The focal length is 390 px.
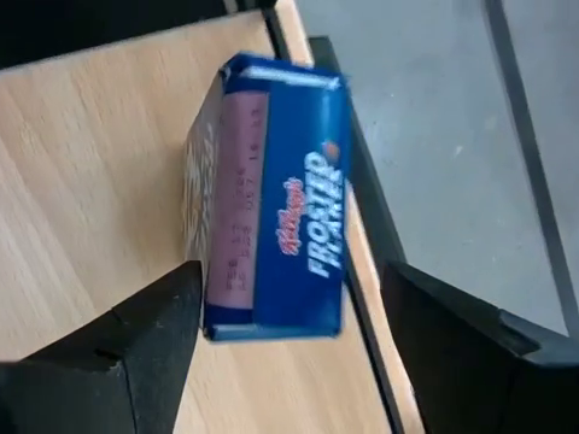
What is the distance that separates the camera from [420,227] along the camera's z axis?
1.257 meters

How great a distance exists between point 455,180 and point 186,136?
1.230 metres

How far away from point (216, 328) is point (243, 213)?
3.0 cm

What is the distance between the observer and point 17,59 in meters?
0.226

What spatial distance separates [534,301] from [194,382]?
1.502 m

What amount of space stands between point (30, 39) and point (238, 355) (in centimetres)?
22.9

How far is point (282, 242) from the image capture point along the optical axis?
4.01 inches

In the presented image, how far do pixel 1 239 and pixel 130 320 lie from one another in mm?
170

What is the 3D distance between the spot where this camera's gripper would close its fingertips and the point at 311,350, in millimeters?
150

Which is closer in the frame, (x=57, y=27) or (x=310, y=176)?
(x=310, y=176)

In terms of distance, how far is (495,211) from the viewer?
134.4 centimetres

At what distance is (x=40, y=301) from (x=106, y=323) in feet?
0.540

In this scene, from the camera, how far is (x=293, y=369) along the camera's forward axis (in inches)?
9.51

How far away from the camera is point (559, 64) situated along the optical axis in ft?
4.619

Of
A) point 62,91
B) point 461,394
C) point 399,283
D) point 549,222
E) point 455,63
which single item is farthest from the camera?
point 549,222

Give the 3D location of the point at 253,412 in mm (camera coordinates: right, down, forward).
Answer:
(-22, 118, 235)

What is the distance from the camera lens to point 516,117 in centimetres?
136.1

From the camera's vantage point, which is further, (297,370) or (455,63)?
(455,63)

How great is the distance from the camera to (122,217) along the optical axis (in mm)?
208

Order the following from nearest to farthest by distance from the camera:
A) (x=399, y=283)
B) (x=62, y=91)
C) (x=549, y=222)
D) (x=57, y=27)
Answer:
(x=399, y=283), (x=62, y=91), (x=57, y=27), (x=549, y=222)

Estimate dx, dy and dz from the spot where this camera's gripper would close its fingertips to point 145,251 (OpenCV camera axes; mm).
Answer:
(-83, 0, 103)

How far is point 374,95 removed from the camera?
1.197 m

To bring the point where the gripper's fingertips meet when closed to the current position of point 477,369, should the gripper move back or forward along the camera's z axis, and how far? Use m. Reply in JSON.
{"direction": "back", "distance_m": 0.040}

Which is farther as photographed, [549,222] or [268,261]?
[549,222]

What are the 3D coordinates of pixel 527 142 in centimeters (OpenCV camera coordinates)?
(80.6, -25.2, 137.8)

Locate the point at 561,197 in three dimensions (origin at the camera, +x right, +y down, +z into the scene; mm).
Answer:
(952, -70, 1429)

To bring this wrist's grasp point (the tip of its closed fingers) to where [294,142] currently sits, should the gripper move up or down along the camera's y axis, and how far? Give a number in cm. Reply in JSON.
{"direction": "up", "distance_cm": 3.8}
